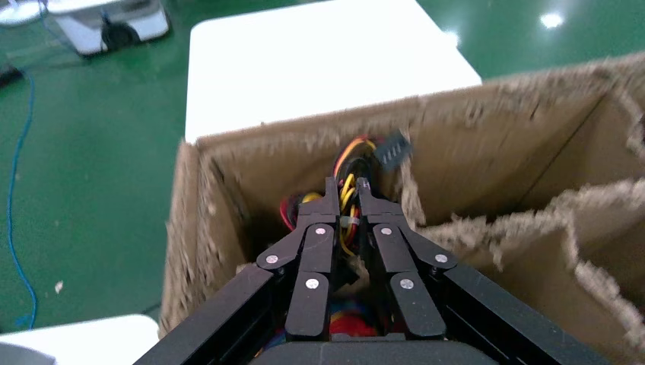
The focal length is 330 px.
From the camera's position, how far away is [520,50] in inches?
71.07

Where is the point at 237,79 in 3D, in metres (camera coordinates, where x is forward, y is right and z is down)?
(0.699, -0.183, -0.225)

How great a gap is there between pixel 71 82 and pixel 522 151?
8.220ft

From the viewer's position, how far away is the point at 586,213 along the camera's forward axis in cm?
18.7

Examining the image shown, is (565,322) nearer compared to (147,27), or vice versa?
(565,322)

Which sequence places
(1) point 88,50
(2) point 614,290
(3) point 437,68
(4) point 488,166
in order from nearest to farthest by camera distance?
(2) point 614,290
(4) point 488,166
(3) point 437,68
(1) point 88,50

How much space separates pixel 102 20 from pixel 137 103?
0.652 meters

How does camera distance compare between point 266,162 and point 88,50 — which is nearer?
point 266,162

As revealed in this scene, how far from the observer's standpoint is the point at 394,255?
0.329ft

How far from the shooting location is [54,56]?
217.5 centimetres

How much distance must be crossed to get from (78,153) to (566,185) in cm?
199.1

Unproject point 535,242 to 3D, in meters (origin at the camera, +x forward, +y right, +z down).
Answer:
(0.190, 0.122, 0.033)

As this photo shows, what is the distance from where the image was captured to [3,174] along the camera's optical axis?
1591 mm

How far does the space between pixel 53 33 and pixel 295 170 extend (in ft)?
10.009

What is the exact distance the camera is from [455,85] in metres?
0.644

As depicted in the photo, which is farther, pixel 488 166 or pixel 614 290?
pixel 488 166

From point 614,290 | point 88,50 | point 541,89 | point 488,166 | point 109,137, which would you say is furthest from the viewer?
point 88,50

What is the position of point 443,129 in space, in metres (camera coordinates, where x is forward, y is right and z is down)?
(0.228, 0.082, -0.039)

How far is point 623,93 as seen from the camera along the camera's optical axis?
0.225 m

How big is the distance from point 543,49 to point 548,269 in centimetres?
209.4

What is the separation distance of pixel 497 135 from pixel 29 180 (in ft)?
6.619

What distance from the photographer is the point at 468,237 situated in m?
0.176

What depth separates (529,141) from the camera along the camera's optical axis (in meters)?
0.257
